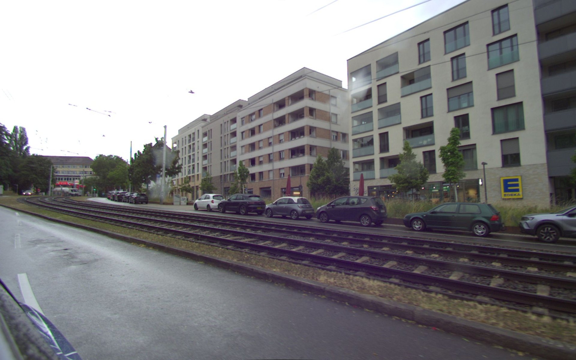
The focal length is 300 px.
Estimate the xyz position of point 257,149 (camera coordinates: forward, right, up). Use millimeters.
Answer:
(55953, -4914, 5420)

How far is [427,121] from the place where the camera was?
101 feet

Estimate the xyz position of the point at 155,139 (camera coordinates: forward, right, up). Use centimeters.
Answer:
(4360, -1866, 566)

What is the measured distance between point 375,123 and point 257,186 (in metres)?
26.5

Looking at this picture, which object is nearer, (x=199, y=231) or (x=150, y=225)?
(x=199, y=231)

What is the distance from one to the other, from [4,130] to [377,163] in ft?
250

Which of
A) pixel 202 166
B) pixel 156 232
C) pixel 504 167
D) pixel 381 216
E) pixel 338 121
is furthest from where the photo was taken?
pixel 202 166

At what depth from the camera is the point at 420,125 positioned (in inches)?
1272

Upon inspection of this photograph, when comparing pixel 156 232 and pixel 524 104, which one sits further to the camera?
pixel 524 104

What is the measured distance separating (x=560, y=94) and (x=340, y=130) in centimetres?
2907

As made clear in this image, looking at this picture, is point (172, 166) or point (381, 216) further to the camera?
point (172, 166)

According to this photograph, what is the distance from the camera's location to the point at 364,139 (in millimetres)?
38861

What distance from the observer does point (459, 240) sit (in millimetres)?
11177

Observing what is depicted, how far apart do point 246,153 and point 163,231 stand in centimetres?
4867

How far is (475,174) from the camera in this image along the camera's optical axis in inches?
1067

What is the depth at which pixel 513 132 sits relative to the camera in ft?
81.9

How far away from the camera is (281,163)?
4975 cm

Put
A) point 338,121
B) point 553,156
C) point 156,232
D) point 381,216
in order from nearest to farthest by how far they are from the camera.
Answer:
point 156,232
point 381,216
point 553,156
point 338,121

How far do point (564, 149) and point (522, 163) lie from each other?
2695 millimetres

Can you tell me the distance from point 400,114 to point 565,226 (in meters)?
23.8

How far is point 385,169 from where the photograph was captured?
34.4 meters

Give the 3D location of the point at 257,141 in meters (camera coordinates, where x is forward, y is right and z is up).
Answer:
(56.02, -4.93, 6.76)

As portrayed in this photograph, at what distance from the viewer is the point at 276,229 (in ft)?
43.9
